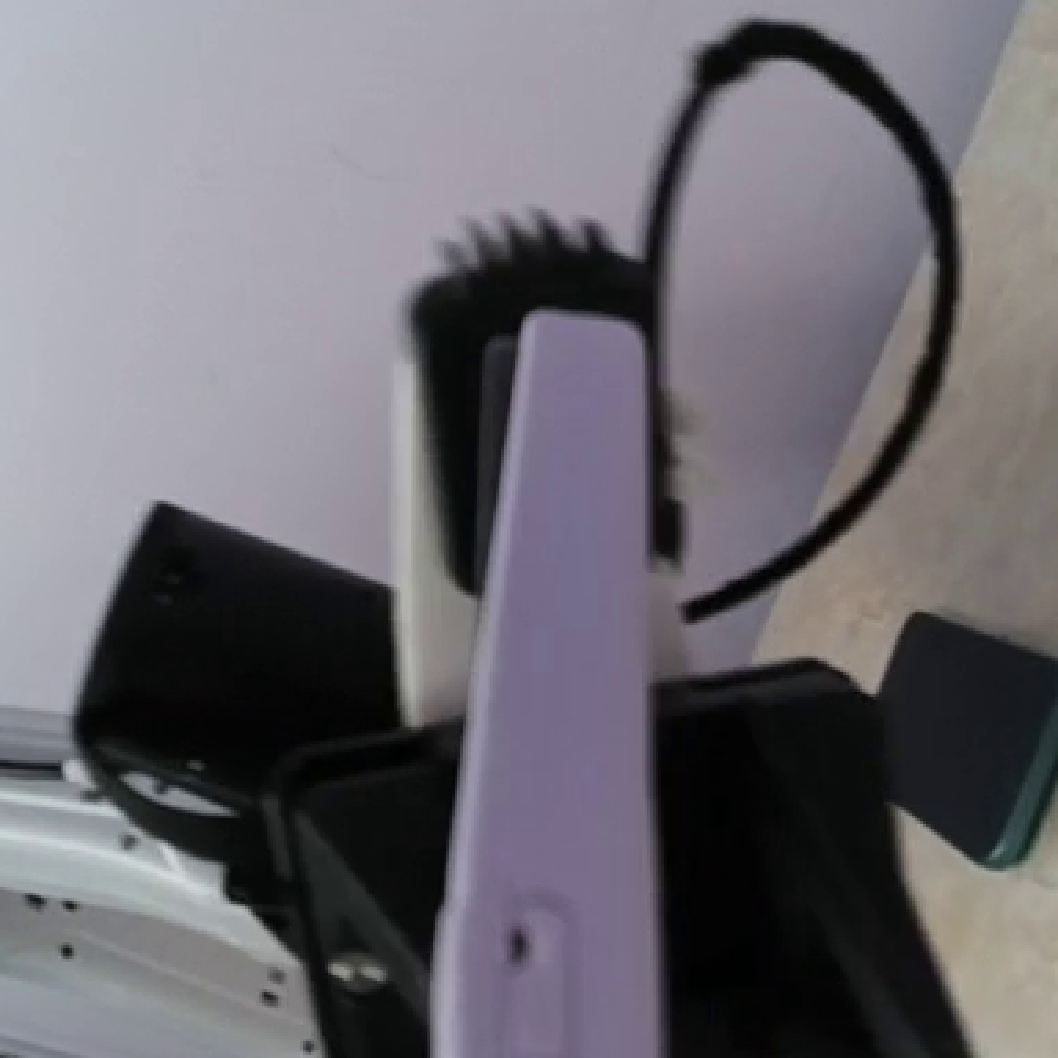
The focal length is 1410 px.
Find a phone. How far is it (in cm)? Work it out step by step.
Pixel: (555, 833)
Edge pixels: (459, 780), (652, 777)
Span in the image = sqrt((652 - 459)^2 + (780 - 777)^2) = 193 px
Real span: about 1.2 cm
Distance = focal length * real span / span in the image = 1410 * 1.2 / 193 = 8.8 cm
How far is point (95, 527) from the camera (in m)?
0.787
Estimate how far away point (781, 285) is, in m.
0.755
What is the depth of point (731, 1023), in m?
0.220
